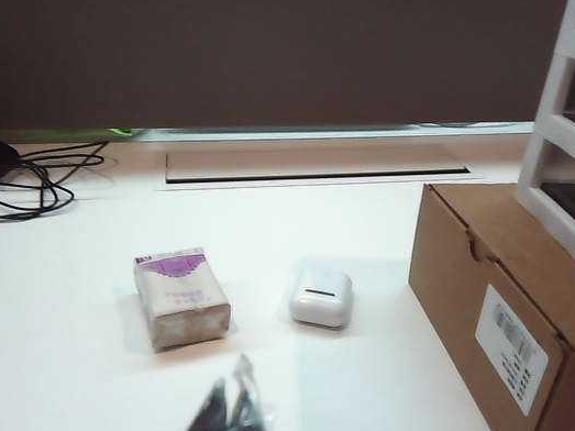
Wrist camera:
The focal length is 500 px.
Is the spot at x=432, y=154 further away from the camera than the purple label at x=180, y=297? yes
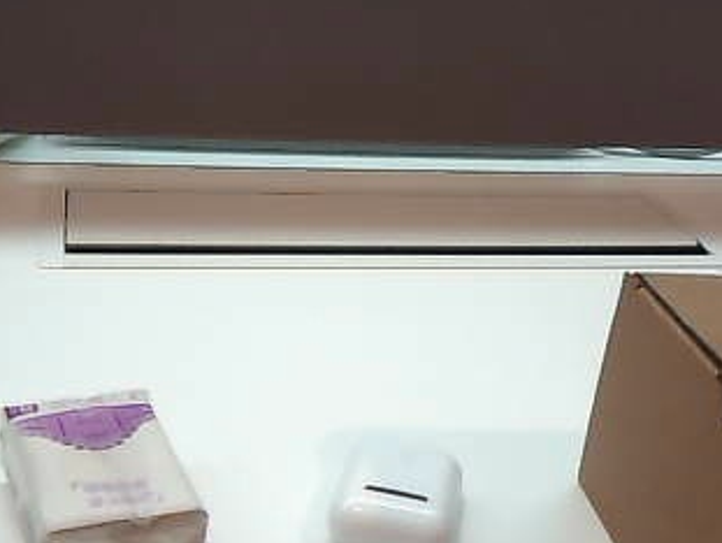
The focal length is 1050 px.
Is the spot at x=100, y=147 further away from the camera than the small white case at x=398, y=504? yes
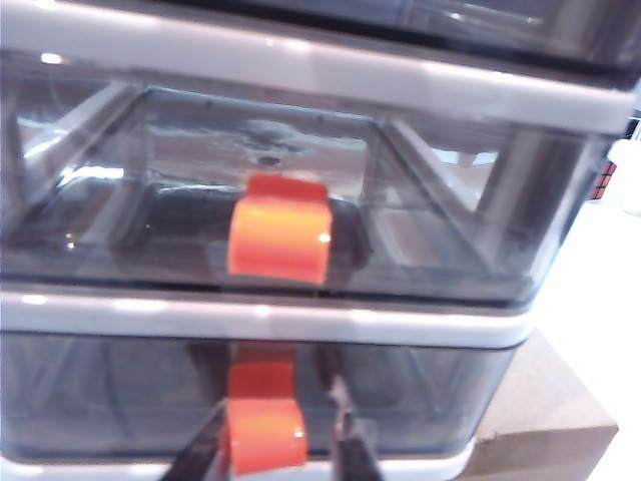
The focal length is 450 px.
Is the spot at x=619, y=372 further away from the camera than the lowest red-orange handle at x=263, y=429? yes
